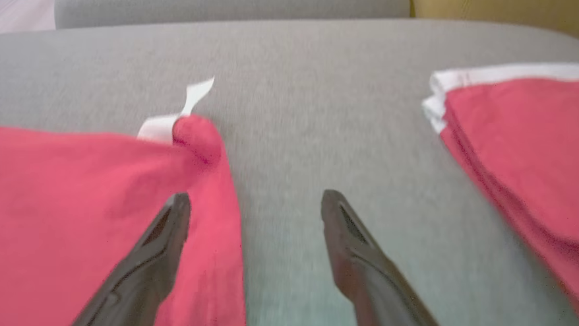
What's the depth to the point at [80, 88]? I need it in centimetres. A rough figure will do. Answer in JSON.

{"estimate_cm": 23}

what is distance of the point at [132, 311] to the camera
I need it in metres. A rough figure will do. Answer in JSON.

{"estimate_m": 0.06}

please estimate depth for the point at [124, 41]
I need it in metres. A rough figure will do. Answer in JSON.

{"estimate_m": 0.28}

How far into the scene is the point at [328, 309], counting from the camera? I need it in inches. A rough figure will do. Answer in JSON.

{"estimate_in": 6}

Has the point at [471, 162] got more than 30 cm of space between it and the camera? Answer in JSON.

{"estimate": false}

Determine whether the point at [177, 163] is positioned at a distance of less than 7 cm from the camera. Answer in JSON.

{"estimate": false}

